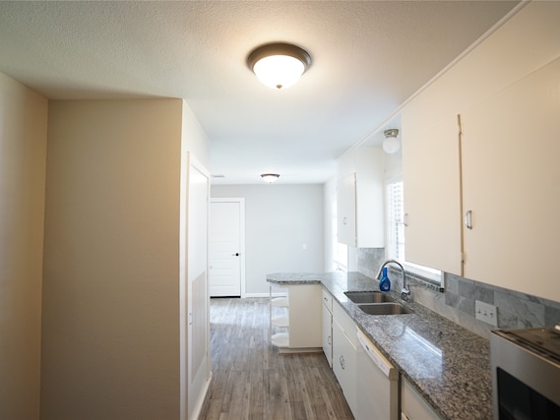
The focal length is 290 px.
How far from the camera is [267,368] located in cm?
318

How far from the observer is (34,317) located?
182 centimetres

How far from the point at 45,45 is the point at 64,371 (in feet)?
6.30

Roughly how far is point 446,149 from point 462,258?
0.55 m

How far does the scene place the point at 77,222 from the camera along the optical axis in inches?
74.1

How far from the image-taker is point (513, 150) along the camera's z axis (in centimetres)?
105

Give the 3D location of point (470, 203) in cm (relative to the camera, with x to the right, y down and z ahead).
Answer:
(85, -3, 129)

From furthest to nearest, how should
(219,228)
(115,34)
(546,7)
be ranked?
(219,228) → (115,34) → (546,7)

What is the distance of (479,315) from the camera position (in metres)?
1.68

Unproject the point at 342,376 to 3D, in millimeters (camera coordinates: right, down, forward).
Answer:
(556, 1470, 2538)

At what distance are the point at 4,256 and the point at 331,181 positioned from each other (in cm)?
490

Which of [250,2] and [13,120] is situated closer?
[250,2]

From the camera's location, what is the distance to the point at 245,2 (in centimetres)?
107

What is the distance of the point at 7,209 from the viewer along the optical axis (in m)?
1.62

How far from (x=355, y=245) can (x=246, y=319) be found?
2637mm

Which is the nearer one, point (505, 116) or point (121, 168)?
point (505, 116)

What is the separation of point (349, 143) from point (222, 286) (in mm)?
4442

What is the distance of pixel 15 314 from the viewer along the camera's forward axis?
1.67 m

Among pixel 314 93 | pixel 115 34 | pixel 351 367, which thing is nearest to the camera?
pixel 115 34

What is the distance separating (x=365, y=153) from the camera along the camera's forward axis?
3.07 m

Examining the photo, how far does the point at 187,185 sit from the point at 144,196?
0.30 metres

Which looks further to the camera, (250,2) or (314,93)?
(314,93)

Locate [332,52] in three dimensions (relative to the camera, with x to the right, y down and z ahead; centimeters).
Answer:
(25, -76, 138)
